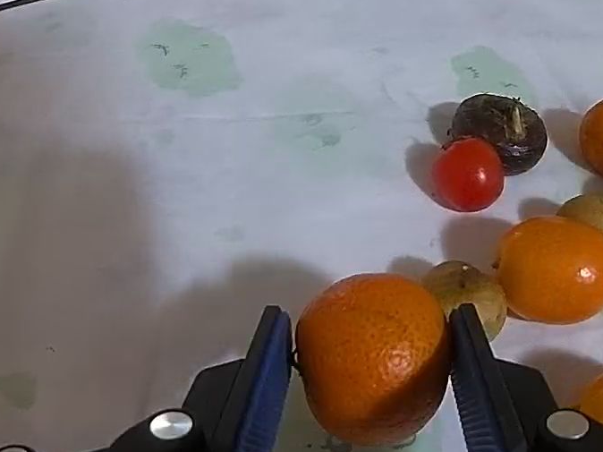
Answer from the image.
Operator: If the lens is focused on the red tomato at pixel (x=466, y=168), should I tell the photographer to turn the focus nearer or farther to sharpen the orange at pixel (x=372, y=342)?
Robot: Nearer
Operator: From the camera's view, is it untrue that the orange at pixel (x=372, y=342) is not to the right of the red tomato at pixel (x=466, y=168)?
Robot: No
Operator: With a barrier placed midway between the orange at pixel (x=372, y=342) and the red tomato at pixel (x=466, y=168), which side of it in the image, left or right, would the arm reach to grab the red tomato at pixel (x=466, y=168)?
Robot: Right
Operator: For an observer way out past the red tomato at pixel (x=466, y=168) and the orange at pixel (x=372, y=342), facing the camera, which would be the background object, the red tomato at pixel (x=466, y=168) or the orange at pixel (x=372, y=342)?
Robot: The orange
